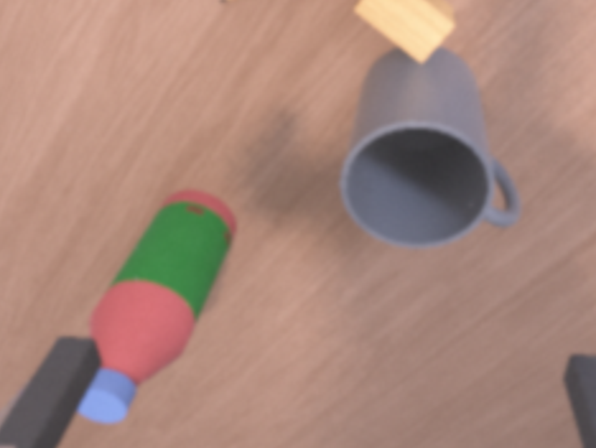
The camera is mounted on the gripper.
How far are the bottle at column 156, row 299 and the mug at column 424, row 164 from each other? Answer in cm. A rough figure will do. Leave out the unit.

19

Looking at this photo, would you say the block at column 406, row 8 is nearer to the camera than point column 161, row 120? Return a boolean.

True

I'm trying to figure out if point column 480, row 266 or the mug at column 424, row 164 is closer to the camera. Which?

mug at column 424, row 164

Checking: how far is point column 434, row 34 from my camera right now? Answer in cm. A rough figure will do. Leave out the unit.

31

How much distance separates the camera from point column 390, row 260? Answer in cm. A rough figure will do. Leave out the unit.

47

